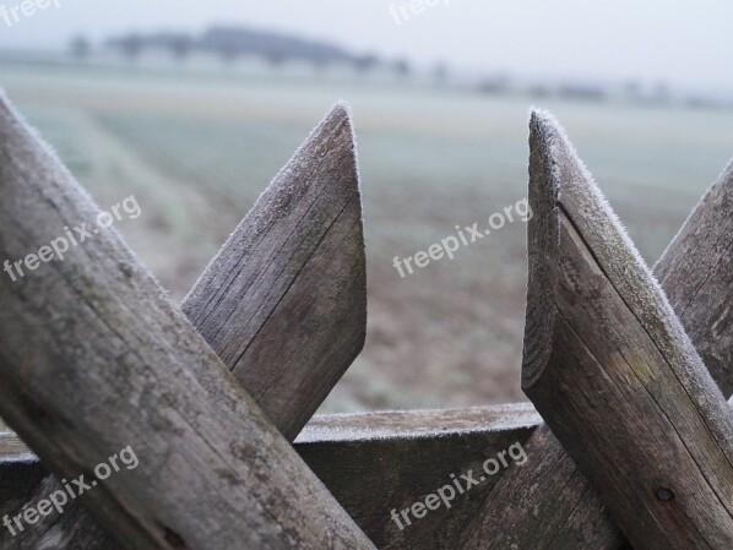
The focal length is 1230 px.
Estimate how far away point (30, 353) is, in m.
0.644
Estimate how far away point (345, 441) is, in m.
0.807
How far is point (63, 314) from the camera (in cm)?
64.7
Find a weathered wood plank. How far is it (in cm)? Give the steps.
Position in the image: (292, 281)
Edge pixels: (262, 410), (338, 104)
Span in pixels = sqrt((338 - 262)**2 + (410 - 104)**2) = 315 px
True span ~ 19.0 cm
Depth = focal length * true span / span in pixels = 1230 * 19.0 / 315 = 74.2 cm
